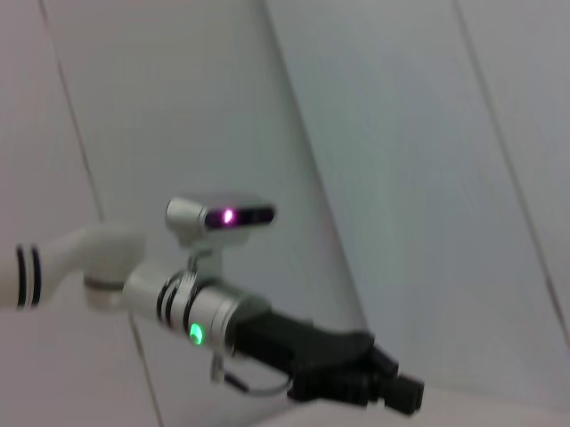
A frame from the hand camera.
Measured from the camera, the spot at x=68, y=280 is 77.5 centimeters away.
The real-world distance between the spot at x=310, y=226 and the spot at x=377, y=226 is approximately 13.9 centimeters.
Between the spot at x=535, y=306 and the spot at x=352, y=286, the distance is 37.9 centimeters.
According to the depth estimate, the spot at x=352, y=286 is 93.3 centimeters from the camera.
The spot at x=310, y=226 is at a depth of 91.3 centimeters.
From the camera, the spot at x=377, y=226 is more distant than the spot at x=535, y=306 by 22.4 centimeters.
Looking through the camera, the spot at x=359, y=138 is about 79.6 centimeters away.
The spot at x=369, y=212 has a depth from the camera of 82.3 centimeters.
